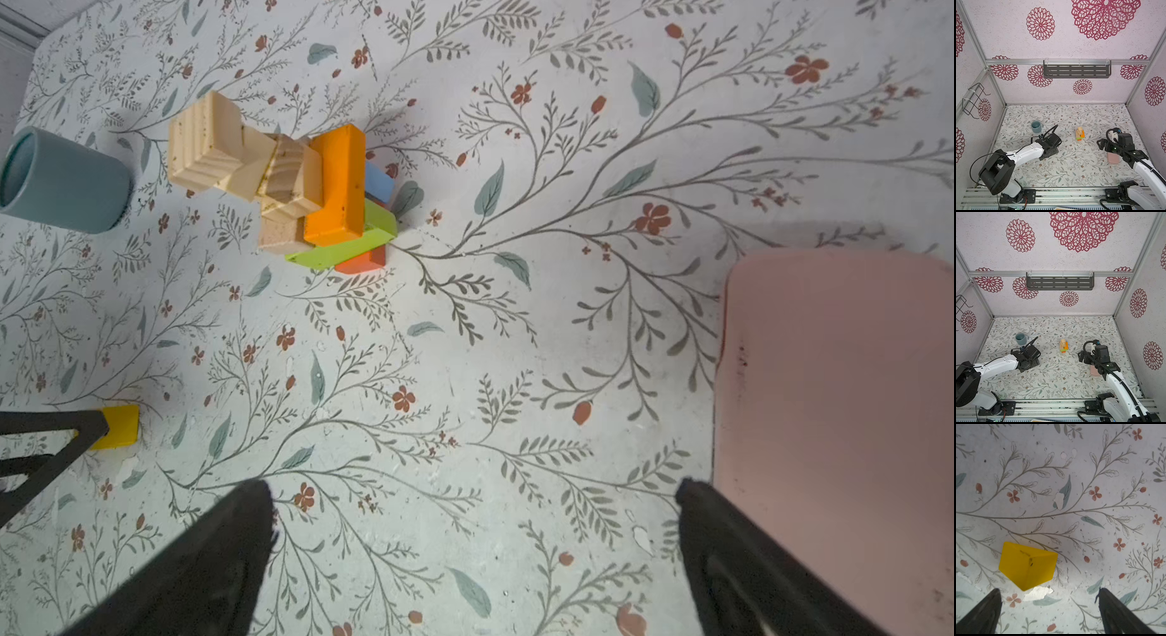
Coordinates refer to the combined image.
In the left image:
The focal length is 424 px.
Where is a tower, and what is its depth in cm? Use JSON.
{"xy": [295, 191], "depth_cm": 21.1}
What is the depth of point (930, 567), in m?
0.123
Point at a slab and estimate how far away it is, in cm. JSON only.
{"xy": [852, 420], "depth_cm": 13.7}
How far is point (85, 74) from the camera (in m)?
0.530
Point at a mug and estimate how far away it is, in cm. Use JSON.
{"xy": [64, 181], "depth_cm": 37.1}
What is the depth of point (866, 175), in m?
0.176
